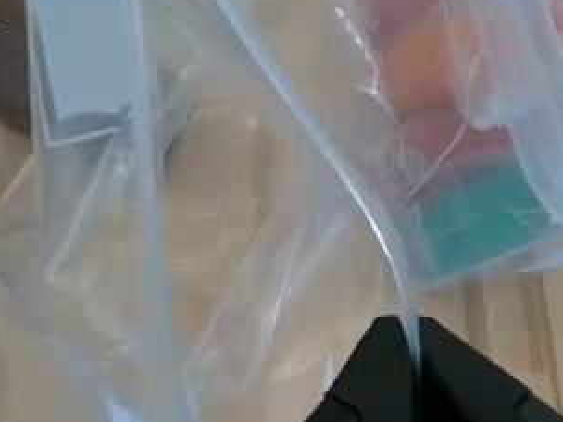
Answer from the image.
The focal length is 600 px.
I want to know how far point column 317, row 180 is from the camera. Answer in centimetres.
31.2 centimetres from the camera.

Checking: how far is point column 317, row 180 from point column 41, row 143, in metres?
It's about 0.129 metres.

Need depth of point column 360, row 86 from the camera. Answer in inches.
Estimated at 13.3 inches.

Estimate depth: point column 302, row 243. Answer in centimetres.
I'd estimate 29.8 centimetres.

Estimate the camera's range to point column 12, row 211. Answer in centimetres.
Maybe 26.8 centimetres.

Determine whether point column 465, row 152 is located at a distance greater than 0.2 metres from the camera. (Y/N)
Y

